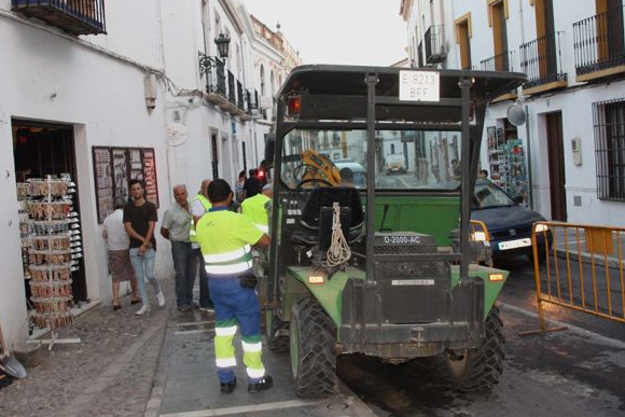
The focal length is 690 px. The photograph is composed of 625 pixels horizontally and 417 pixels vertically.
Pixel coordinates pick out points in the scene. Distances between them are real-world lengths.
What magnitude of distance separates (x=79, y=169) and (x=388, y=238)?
578 cm

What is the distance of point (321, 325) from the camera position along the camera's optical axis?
497 cm

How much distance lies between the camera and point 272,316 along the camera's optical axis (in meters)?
6.29

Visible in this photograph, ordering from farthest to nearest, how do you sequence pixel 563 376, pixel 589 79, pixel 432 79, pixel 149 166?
pixel 589 79
pixel 149 166
pixel 563 376
pixel 432 79

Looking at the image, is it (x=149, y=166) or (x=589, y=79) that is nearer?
(x=149, y=166)

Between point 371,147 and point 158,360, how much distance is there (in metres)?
3.28

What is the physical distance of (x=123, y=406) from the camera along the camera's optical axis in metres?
5.32

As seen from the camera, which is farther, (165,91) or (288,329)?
(165,91)

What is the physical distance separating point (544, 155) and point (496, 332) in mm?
14112

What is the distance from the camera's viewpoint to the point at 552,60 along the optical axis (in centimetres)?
1683

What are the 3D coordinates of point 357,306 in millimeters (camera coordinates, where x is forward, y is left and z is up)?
(4640, -300, -659)

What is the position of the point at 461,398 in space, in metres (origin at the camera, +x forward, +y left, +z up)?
(5.10, -1.10, -1.40)

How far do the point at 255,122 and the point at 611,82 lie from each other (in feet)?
56.2

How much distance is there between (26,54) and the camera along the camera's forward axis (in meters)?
7.52

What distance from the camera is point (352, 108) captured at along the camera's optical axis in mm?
5738

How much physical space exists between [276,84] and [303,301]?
33.6 meters

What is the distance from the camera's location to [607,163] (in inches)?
587

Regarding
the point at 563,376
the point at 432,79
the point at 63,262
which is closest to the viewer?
the point at 432,79

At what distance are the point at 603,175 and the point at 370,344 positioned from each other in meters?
11.9

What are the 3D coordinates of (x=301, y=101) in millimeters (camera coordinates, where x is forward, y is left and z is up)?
(5510, 91, 854)

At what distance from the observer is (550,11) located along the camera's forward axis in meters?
17.5

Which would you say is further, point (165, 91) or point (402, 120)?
point (165, 91)

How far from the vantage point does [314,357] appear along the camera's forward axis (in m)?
4.95
